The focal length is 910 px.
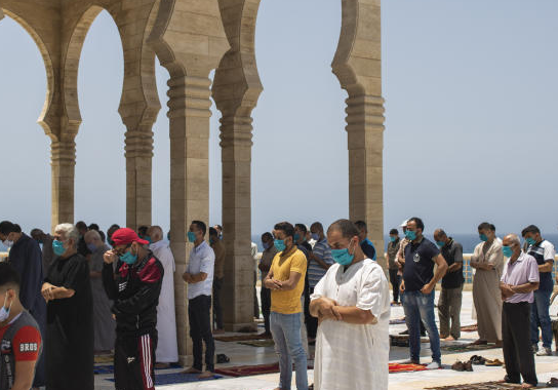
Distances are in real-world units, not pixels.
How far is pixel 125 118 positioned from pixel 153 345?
1155 cm

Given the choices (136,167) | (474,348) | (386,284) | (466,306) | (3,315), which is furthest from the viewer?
(466,306)

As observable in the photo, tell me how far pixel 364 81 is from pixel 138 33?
6069mm

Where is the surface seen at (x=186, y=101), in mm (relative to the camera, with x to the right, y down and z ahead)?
(-1174, -1187, 11451)

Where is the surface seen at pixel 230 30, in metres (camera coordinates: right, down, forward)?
(-0.84, -2.84, 15.62)

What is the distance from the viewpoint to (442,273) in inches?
437

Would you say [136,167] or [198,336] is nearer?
[198,336]

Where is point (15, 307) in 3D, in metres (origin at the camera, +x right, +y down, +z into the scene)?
(-1.22, 0.52, 4.21)

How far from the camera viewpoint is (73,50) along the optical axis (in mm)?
19128

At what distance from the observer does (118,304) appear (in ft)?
22.5

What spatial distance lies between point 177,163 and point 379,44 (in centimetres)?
372

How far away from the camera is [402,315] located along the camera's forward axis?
1730cm

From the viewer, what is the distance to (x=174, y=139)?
11667 millimetres

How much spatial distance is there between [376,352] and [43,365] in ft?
16.0

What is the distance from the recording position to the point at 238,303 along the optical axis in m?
15.0

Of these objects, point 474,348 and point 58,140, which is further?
point 58,140

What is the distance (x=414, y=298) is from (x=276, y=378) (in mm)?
2032

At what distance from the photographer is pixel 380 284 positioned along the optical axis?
547 centimetres

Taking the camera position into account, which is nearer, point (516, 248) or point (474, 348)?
point (516, 248)

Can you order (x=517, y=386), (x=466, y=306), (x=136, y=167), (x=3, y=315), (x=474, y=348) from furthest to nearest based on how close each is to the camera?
(x=466, y=306)
(x=136, y=167)
(x=474, y=348)
(x=517, y=386)
(x=3, y=315)

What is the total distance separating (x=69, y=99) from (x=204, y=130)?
8.45 meters

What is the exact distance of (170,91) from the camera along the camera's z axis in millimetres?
11589

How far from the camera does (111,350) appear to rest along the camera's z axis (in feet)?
40.6
